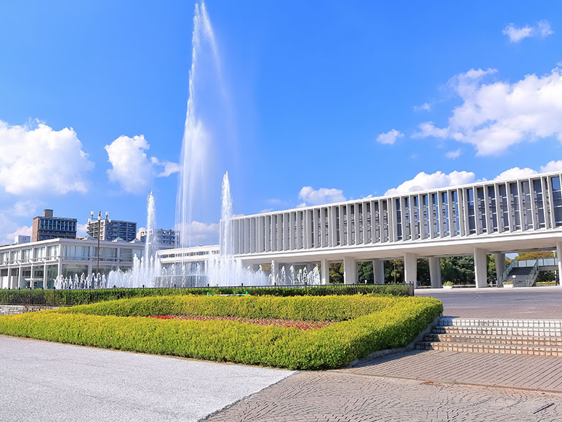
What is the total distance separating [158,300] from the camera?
18.7m

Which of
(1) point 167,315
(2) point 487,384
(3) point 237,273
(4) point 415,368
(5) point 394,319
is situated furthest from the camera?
(3) point 237,273

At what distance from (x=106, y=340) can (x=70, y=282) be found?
218 ft

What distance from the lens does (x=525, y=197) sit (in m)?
47.0

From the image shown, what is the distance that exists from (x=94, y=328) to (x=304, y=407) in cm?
868

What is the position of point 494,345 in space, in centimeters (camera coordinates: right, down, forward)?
(462, 293, 1012)

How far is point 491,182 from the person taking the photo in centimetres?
4861

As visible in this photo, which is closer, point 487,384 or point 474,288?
point 487,384

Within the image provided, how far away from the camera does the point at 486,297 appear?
1161 inches

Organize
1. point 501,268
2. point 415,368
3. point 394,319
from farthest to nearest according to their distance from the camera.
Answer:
point 501,268 → point 394,319 → point 415,368

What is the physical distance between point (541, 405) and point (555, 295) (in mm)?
26015

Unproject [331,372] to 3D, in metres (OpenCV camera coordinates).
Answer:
(0.91, 2.90, 8.50)

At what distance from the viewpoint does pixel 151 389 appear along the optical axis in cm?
729

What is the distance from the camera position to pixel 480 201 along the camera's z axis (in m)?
49.8

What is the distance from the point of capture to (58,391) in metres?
7.27

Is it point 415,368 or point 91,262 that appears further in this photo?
point 91,262

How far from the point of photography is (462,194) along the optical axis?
5041 centimetres

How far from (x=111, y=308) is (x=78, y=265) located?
6477 cm

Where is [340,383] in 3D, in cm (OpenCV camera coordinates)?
(96, 277, 761)

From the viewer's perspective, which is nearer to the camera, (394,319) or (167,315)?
(394,319)

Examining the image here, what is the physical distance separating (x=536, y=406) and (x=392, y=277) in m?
75.5

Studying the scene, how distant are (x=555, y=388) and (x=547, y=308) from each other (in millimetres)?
11529

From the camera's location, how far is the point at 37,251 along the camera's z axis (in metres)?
80.2
